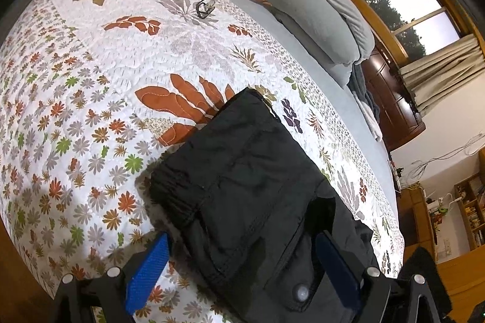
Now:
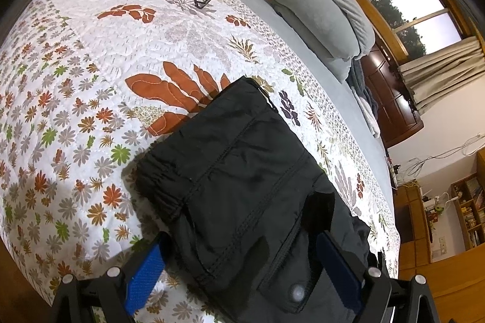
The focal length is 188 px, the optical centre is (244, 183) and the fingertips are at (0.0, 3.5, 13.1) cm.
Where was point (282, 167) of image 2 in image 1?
[285, 174]
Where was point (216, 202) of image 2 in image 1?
[225, 207]
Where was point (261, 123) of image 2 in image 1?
[265, 133]
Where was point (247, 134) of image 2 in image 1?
[252, 144]
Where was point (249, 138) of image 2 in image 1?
[254, 148]
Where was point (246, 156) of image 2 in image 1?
[252, 165]
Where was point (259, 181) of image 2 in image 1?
[264, 188]
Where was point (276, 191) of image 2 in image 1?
[280, 197]
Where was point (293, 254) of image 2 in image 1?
[297, 256]
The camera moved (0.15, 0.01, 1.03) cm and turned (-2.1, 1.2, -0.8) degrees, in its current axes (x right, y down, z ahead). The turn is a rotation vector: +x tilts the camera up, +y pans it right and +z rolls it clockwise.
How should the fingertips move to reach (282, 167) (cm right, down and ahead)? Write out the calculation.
Match in image 1: (285, 174)
Lens distortion: small
With the camera's turn undone = (285, 174) rotated by (2.1, -1.2, 0.8) degrees = (281, 168)
Shift in x = 281 - 282 = -1 px, too small to triangulate
Depth ≈ 15.8 cm
Right of the camera = (x - centre x) * depth / focal length = (282 - 244) * 15.8 / 188 = 3.2 cm
Down from the camera = (y - centre y) * depth / focal length = (167 - 183) * 15.8 / 188 = -1.3 cm
Offset = (right, down, depth) - fingertips = (3.2, -1.3, 15.8) - (0.0, 3.5, 13.1) = (3.2, -4.8, 2.7) cm
Would the fingertips close on that exact spot? no
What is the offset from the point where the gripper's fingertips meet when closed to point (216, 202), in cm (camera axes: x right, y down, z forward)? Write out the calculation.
Match in image 1: (225, 207)
Lens distortion: small
With the camera's turn undone = (225, 207) rotated by (2.1, -1.2, 0.8) degrees = (221, 200)
Shift in x = 221 - 216 = 5 px, too small to triangulate
Depth ≈ 10.5 cm
Right of the camera = (x - centre x) * depth / focal length = (216 - 244) * 10.5 / 188 = -1.6 cm
Down from the camera = (y - centre y) * depth / focal length = (202 - 183) * 10.5 / 188 = 1.1 cm
Offset = (right, down, depth) - fingertips = (-1.6, 1.1, 10.5) - (0.0, 3.5, 13.1) = (-1.6, -2.4, -2.6) cm
Would the fingertips close on that exact spot? no
